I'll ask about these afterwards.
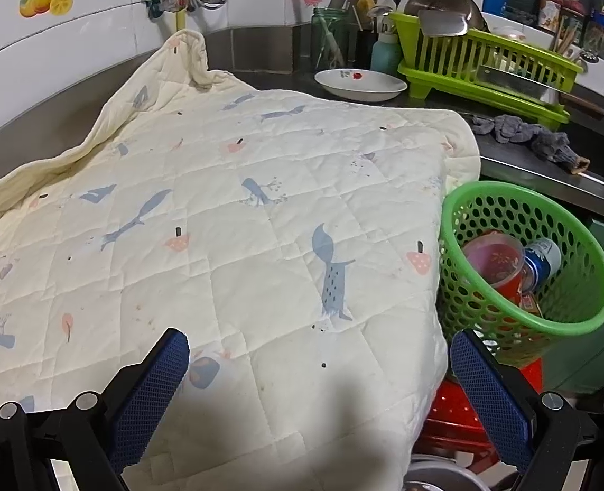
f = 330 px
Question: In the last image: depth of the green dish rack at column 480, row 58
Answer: 490 mm

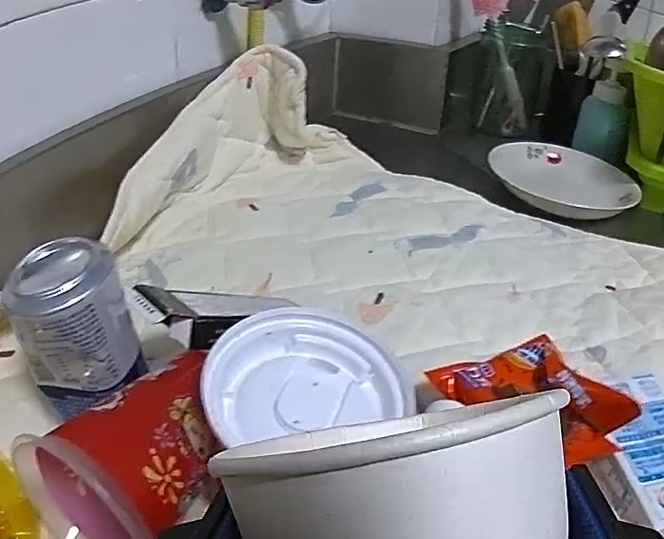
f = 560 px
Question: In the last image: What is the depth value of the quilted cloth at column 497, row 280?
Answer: 455 mm

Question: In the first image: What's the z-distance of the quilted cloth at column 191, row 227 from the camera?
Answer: 292 mm

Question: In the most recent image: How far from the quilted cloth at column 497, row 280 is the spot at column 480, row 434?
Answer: 397 mm

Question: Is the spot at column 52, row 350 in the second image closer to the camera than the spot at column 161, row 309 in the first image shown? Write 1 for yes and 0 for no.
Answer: 0

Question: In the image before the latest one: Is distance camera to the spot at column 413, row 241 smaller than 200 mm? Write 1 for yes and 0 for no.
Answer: 0

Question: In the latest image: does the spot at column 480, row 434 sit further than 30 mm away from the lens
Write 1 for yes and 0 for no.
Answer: 1

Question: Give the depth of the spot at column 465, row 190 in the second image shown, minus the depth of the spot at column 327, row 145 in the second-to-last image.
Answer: 184 mm

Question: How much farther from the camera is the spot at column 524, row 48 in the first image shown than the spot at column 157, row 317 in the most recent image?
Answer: 92 mm

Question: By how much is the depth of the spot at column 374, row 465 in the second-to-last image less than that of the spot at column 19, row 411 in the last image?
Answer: 177 mm

